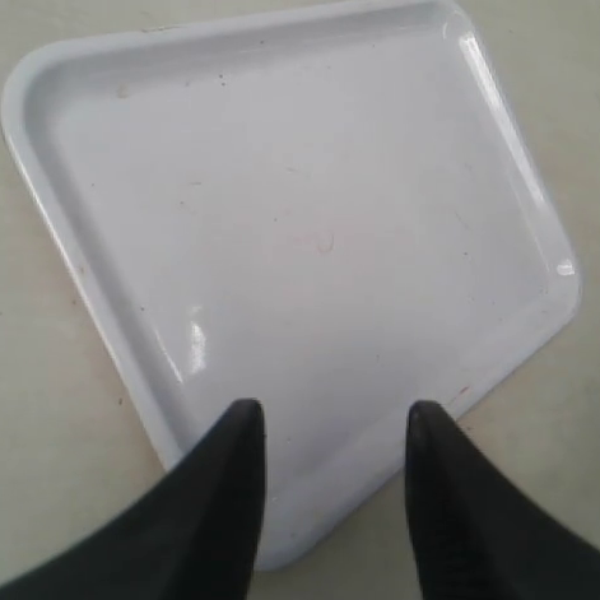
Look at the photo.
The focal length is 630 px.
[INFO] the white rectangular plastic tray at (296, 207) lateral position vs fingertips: Left: 17 millimetres.
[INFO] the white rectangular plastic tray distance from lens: 263 millimetres.
